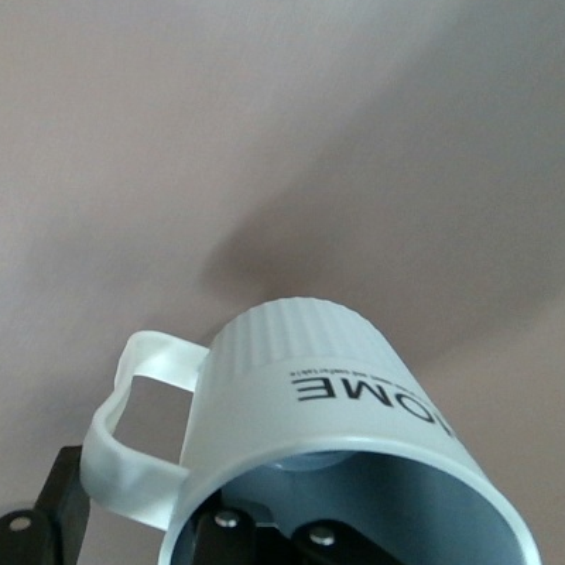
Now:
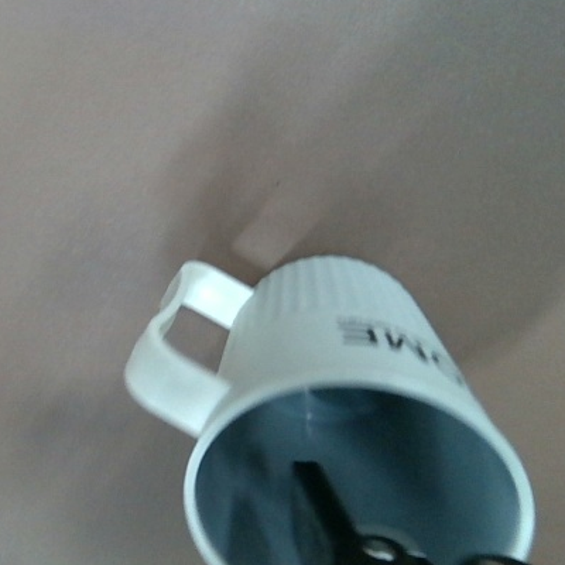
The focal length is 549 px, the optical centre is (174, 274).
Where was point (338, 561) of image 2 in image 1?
on the gripper
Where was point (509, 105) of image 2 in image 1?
hidden
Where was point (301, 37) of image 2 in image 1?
[216, 309]
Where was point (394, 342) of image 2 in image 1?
moved
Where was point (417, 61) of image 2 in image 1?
hidden
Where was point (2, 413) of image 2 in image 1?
out of view
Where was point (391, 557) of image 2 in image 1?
on the gripper
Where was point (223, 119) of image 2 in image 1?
hidden
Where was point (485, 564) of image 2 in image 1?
on the gripper
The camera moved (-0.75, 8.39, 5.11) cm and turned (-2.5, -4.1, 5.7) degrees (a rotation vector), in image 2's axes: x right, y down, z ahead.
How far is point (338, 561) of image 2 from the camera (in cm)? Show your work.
Same point in image 1: it moves with the camera, so can't triangulate
Estimated depth ≈ 10.6 cm
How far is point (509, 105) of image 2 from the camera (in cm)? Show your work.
Same point in image 1: hidden, so can't triangulate
Estimated depth ≈ 18.4 cm
